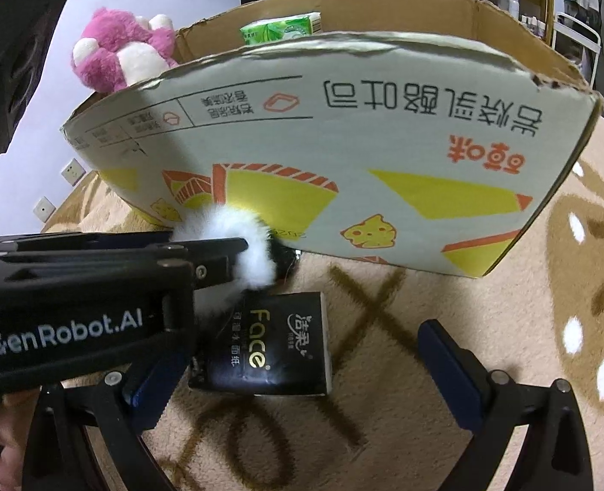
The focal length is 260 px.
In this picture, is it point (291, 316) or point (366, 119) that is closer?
point (366, 119)

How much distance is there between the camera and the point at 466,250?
3.92 inches

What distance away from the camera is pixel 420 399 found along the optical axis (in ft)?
0.316

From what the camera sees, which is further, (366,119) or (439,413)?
(439,413)

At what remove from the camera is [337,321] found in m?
0.126

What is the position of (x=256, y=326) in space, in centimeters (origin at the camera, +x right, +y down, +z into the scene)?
(-2.0, 3.5, 10.9)

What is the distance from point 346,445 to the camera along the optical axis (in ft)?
0.304

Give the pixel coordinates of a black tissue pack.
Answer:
[264,342]

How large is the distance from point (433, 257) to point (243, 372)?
0.098 metres

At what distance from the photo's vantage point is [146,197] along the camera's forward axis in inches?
5.68

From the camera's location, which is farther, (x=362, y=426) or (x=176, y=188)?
(x=176, y=188)

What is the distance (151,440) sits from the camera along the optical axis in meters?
0.102

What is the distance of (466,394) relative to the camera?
0.061m

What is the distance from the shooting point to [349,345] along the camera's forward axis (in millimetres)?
118

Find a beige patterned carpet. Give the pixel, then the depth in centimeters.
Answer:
(522, 347), 9.2 centimeters

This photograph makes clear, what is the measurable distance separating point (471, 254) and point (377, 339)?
5.9 centimetres

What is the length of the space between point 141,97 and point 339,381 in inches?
5.54

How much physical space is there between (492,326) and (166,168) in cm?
17.5

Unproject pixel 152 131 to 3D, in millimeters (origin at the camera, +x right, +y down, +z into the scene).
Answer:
(-58, -44, 84)

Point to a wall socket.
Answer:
[43,208]
